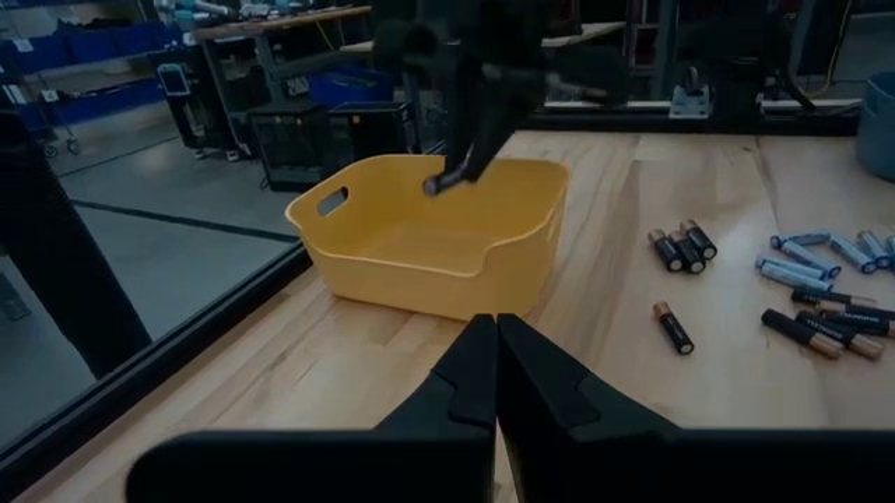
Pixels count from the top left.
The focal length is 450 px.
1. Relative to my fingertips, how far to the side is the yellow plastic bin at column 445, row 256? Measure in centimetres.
1.6 centimeters to the left
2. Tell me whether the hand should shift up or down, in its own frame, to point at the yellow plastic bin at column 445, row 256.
down
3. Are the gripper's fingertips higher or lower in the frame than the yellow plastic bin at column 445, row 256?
lower
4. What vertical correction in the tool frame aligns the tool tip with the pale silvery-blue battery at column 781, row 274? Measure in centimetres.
6.8 centimeters down
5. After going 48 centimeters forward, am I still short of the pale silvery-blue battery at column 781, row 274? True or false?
false
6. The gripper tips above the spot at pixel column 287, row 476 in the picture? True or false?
true
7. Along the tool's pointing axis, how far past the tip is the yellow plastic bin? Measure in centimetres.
around 28.5 centimeters
